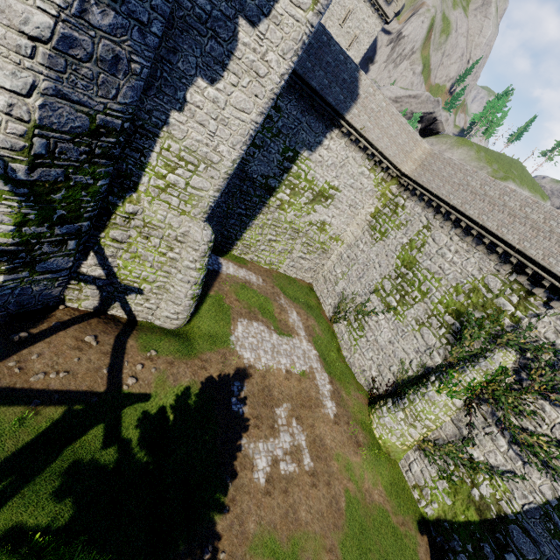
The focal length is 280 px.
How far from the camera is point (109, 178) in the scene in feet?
34.7

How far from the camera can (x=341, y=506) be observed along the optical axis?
45.8 feet

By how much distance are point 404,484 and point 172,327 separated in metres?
16.7

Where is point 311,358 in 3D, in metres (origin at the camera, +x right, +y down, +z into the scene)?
(2.29, 5.62, 20.09)

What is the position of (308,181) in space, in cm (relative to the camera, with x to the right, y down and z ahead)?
(230, -795, 2261)

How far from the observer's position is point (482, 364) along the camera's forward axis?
15.5m

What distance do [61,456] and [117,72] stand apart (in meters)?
11.6

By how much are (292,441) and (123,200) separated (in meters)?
14.1

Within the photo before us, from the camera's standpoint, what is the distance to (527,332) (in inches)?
585

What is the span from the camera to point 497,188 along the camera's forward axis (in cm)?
1764

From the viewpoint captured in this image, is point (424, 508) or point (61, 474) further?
point (424, 508)

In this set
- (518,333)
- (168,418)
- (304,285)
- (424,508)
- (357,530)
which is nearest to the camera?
(168,418)

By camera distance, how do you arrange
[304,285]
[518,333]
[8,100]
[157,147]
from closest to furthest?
[8,100] < [157,147] < [518,333] < [304,285]

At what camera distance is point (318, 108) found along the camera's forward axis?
1923 centimetres

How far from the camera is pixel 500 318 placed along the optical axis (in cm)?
1581

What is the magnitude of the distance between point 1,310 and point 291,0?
14885mm

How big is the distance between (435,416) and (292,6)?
20.5 metres

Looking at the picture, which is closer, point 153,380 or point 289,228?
point 153,380

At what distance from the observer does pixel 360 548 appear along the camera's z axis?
13109mm

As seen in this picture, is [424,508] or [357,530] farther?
[424,508]

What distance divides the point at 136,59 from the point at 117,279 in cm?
883

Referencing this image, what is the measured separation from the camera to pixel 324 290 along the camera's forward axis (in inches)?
1101

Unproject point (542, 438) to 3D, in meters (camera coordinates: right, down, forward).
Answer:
(12.20, 7.40, 13.04)
